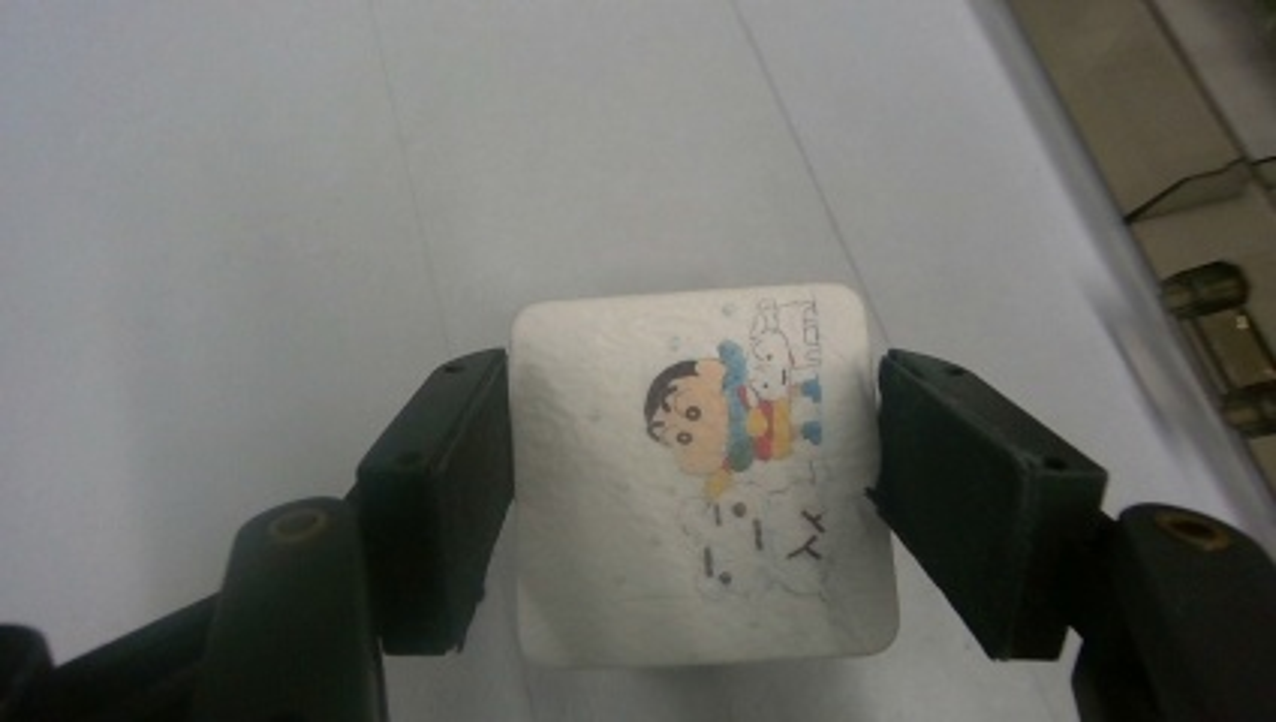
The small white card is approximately 48 mm in width.
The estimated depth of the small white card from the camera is 85 mm.
